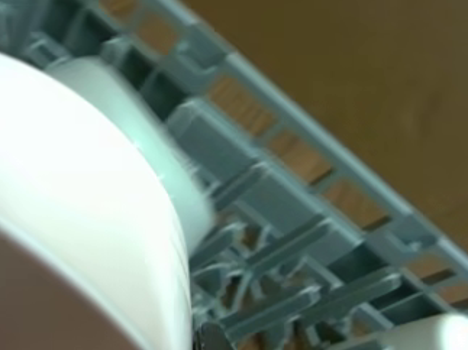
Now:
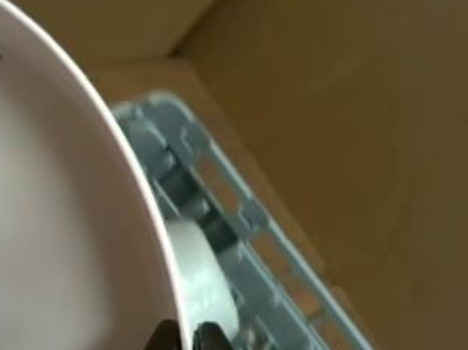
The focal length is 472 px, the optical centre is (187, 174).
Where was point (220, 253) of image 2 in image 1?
[167, 120]
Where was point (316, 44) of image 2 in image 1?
out of view
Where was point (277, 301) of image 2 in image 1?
[263, 172]
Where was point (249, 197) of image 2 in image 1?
[190, 24]
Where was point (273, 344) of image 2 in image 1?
[269, 233]
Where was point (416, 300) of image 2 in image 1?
[431, 134]
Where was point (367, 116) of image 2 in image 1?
out of view
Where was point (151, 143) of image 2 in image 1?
out of view
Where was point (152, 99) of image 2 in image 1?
out of view
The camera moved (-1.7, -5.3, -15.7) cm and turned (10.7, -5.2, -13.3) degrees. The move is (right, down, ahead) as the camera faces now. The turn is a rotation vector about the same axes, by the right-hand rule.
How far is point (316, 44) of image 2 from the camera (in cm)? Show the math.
Same point in image 1: out of view, so can't triangulate
Depth ≈ 57.6 cm
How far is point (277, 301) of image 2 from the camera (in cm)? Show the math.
Same point in image 1: (263, 172)
Lens distortion: small
With the camera's turn undone = (263, 172) rotated by (-10.7, 5.2, 13.3) degrees = (297, 285)
Disparity in x = 297 - 277 = 20 px
Pixels from centre = 297 - 187 = 110 px
Depth = (focal length × move right - pixels from centre × move ahead) / disparity = (472 × (-1.7) - 110 × (-15.7)) / 20 = (-802.4 - (-1727)) / 20 = 924.6 / 20 = 46.2 cm
